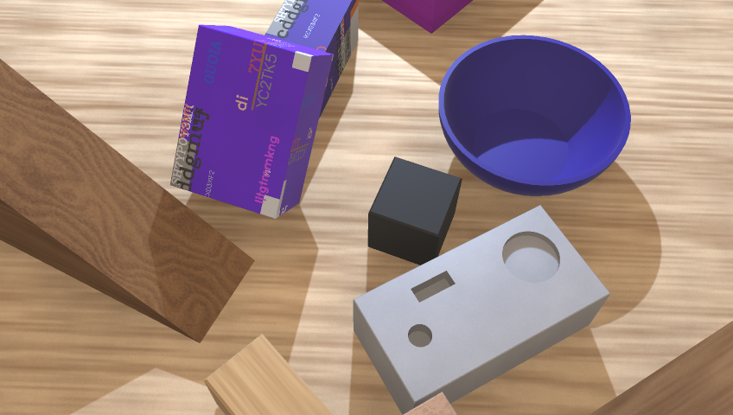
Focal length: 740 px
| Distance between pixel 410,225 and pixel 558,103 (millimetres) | 152 |
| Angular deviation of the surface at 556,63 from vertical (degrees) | 21 |
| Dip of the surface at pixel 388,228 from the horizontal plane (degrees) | 90 |
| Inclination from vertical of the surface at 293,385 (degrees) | 90 |
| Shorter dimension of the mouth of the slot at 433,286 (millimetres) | 9 |
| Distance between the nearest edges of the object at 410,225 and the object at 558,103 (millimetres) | 11 |
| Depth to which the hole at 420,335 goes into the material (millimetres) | 9 |
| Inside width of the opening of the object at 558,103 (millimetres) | 107 |
